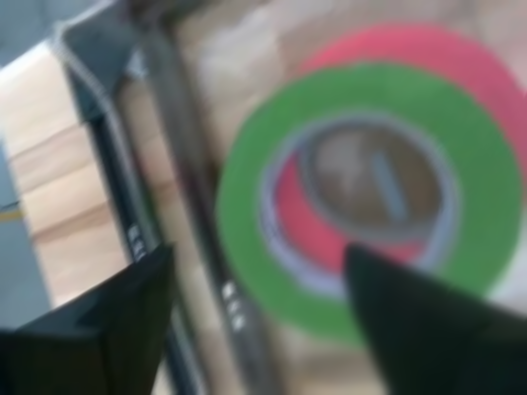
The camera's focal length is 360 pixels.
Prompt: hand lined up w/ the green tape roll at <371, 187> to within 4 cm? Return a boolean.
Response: false

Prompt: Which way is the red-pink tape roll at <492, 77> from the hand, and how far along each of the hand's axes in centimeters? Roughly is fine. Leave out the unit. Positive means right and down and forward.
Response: (+10, -5, +6)

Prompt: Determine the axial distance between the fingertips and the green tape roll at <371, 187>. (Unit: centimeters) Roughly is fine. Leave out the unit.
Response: 8

